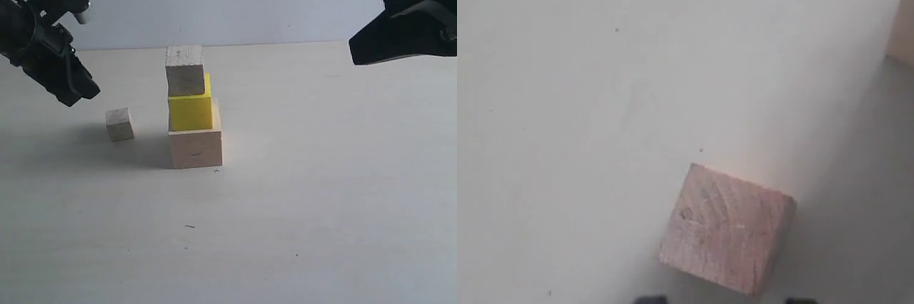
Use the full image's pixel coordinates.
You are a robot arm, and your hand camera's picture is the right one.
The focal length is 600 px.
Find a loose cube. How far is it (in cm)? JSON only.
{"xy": [727, 229], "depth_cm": 21.1}
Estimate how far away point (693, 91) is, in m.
0.262
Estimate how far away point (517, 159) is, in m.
0.270
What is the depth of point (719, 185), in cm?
21.4
